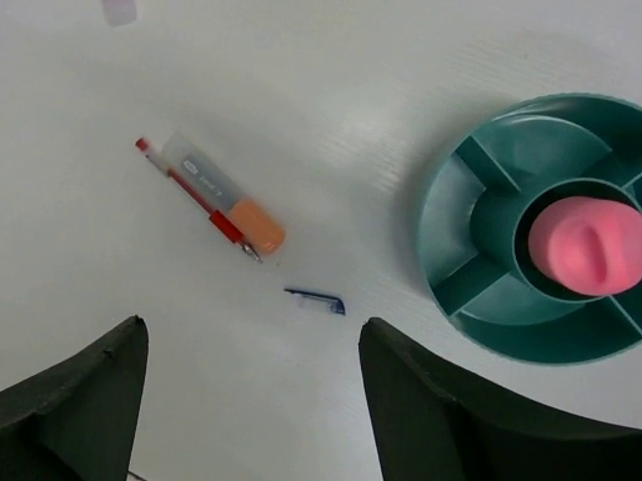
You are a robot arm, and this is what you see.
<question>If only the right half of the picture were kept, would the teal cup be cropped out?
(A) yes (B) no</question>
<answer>(B) no</answer>
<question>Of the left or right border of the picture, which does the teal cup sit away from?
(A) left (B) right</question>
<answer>(A) left</answer>
